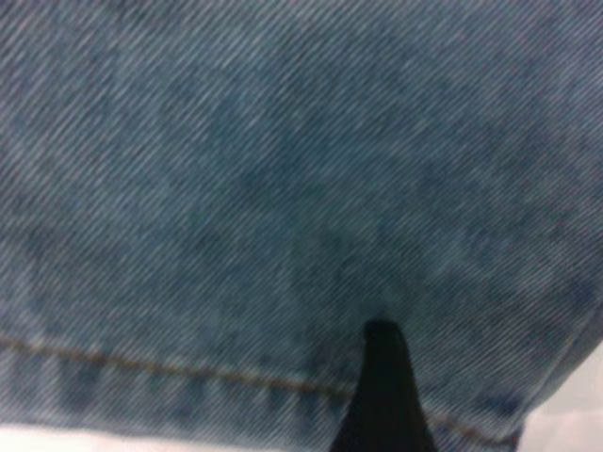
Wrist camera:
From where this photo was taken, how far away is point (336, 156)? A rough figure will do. 5 inches
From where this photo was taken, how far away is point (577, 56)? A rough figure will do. 5 inches
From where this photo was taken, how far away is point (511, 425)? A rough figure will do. 5 inches
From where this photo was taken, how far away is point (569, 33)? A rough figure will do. 5 inches
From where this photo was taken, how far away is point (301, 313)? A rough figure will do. 5 inches
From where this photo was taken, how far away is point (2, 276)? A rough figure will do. 5 inches
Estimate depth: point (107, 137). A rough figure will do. 5 inches
